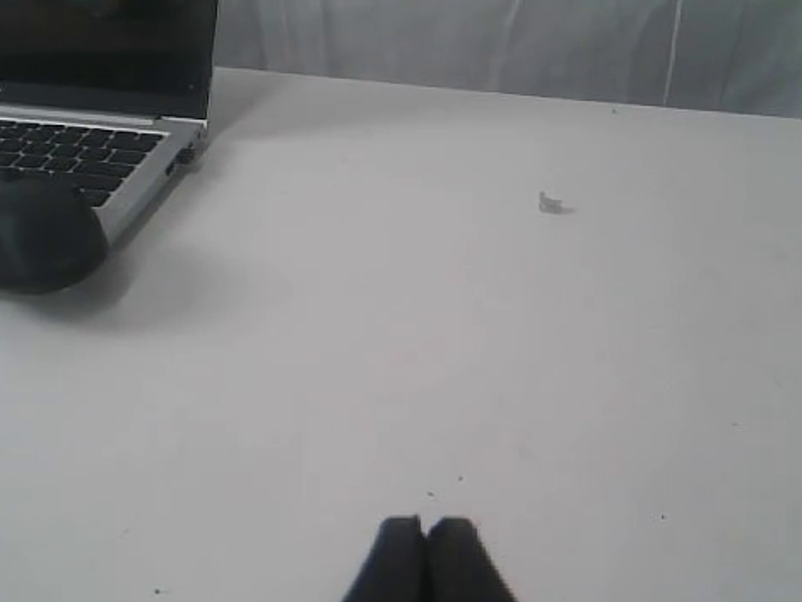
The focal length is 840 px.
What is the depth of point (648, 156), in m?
0.601
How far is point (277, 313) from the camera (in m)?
0.418
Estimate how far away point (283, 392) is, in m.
0.369
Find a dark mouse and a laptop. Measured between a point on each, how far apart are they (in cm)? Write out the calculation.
Dark mouse: at (35, 238), depth ≈ 38.8 cm
Laptop: at (77, 82), depth ≈ 55.6 cm
Difference across the image ≈ 13.4 cm
Depth difference = 55.6 - 38.8 = 16.8 cm
Distance = √(difference across the image² + depth difference²) = √(13.4² + 16.8²) = 21.5 cm
